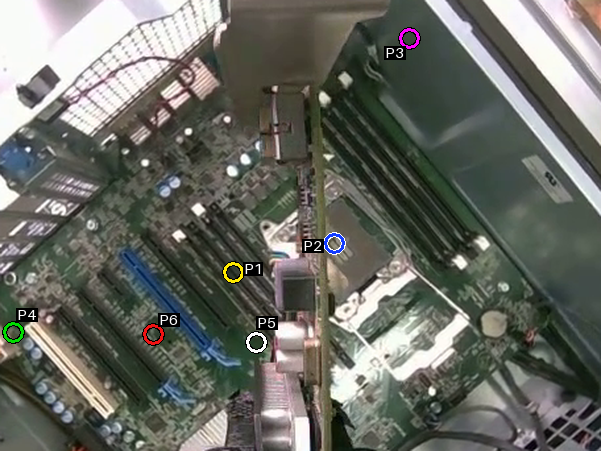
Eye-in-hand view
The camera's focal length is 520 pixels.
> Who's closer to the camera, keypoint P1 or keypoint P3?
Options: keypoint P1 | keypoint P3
keypoint P3
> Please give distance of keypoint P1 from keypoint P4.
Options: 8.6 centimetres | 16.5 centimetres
16.5 centimetres
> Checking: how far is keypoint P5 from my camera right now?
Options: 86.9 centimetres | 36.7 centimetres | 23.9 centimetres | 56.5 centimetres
36.7 centimetres
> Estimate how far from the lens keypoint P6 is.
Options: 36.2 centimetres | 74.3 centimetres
36.2 centimetres
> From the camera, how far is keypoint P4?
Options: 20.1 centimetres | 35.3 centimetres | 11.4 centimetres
35.3 centimetres
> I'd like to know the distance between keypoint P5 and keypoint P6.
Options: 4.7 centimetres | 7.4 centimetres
7.4 centimetres
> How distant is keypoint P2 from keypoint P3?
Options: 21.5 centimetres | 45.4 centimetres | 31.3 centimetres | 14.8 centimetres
14.8 centimetres
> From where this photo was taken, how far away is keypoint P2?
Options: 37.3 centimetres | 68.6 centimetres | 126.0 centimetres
37.3 centimetres
